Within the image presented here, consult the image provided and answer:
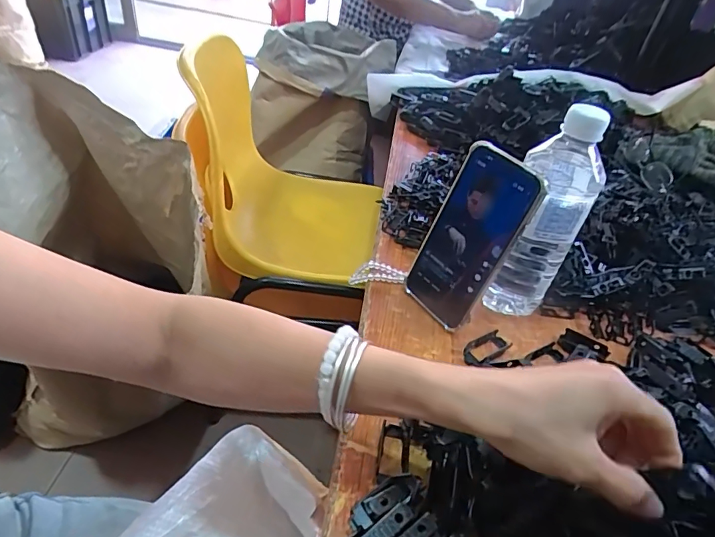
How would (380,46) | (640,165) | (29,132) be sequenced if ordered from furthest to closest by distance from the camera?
(380,46), (640,165), (29,132)

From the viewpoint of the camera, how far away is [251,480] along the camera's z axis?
426mm

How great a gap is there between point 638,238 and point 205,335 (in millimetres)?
485

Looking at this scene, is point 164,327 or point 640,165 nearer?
point 164,327

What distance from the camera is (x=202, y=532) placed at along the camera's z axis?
1.255 feet

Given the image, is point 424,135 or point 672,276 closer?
point 672,276

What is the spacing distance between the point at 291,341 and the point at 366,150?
1.019 m

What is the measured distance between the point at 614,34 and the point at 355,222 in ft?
2.913

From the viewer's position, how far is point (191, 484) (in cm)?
37.6

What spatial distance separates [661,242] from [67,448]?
1.038 m

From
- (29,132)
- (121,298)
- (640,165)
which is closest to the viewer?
(121,298)

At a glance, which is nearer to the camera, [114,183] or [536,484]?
[536,484]

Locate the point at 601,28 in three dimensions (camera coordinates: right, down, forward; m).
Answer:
(0.618, -0.606, 1.176)

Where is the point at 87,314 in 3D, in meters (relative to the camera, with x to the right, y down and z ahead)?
(-0.157, 0.027, 0.270)

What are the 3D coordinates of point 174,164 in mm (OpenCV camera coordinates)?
(-251, -143, 637)

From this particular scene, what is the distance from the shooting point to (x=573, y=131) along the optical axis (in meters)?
0.388

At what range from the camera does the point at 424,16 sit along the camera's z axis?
1.248 meters

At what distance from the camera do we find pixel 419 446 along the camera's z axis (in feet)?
1.178

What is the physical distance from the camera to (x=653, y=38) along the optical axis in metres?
1.095

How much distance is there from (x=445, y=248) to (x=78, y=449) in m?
0.868

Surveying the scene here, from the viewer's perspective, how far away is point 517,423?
234 millimetres

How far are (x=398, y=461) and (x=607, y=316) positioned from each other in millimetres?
301

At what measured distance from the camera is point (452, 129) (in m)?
0.769
